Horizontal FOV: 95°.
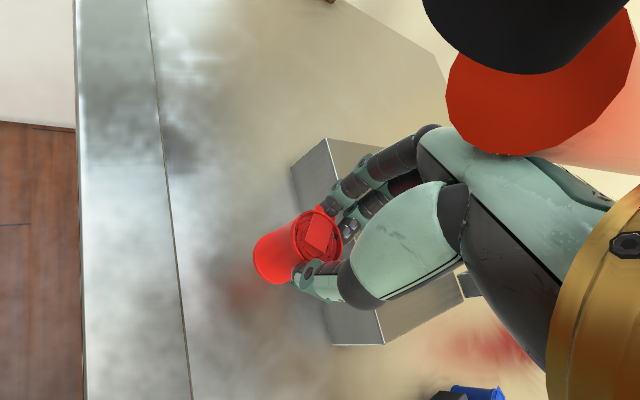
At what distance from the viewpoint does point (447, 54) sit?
1.07 metres

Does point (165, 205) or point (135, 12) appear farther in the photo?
point (135, 12)

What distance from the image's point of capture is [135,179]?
0.20 meters

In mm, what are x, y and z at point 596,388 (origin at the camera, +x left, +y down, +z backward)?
(-34, 23, -36)

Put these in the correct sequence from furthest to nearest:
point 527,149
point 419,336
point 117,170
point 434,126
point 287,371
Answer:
1. point 419,336
2. point 287,371
3. point 117,170
4. point 434,126
5. point 527,149

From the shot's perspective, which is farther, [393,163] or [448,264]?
[393,163]

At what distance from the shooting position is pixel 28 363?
0.74 meters

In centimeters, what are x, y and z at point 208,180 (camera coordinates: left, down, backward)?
(9.1, -1.6, -23.8)

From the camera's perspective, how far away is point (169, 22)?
273 mm

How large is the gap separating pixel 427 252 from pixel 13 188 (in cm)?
119.1

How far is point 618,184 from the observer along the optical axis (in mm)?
695

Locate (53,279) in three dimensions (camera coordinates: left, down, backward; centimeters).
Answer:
(74.9, 22.3, -82.5)

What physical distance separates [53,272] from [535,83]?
1132 mm

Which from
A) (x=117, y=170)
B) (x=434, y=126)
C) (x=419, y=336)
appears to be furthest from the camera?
(x=419, y=336)

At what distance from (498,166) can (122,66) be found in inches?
10.17

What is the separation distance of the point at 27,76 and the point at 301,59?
0.85 metres

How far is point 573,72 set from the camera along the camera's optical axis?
0.195ft

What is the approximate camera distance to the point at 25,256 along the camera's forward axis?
2.650ft

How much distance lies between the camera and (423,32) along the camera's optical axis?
1.14 meters

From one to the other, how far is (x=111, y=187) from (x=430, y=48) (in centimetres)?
122.4

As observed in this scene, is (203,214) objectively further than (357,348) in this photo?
No

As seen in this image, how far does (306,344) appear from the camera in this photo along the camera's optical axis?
238mm

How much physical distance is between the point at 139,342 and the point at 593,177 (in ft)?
3.19
